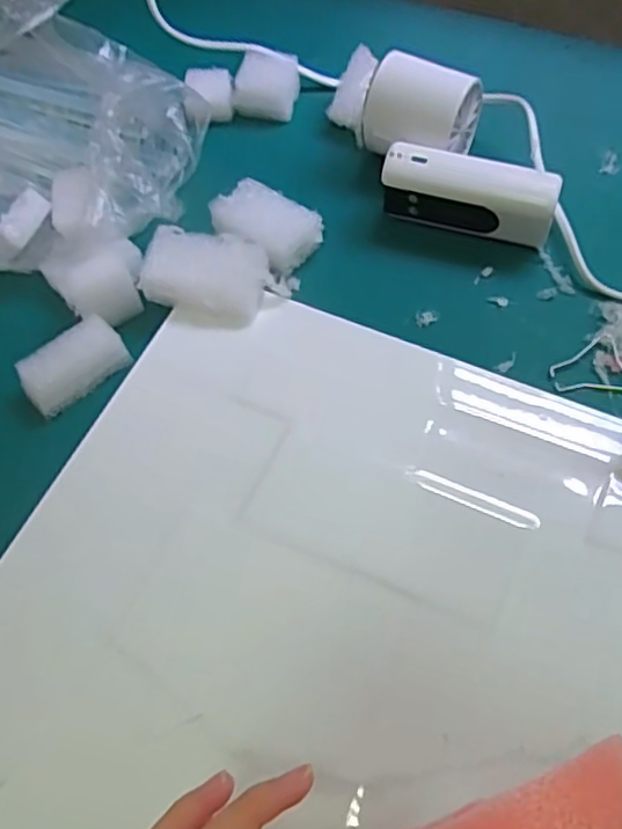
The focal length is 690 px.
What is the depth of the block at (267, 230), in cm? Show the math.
Opposite edges: (221, 194), (310, 256)
Physical span ≈ 6.1 cm
Apparent span = √((310 − 221)² + (256 − 194)²) = 108 px
Depth = focal length × physical span ÷ apparent span = 690 × 6.1 ÷ 108 = 39.0 cm
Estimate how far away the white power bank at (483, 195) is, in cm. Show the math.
Opposite edges: (381, 175), (555, 213)
Physical span ≈ 10.0 cm
Apparent span = √((555 − 381)² + (213 − 175)²) = 178 px
Depth = focal length × physical span ÷ apparent span = 690 × 10.0 ÷ 178 = 38.8 cm
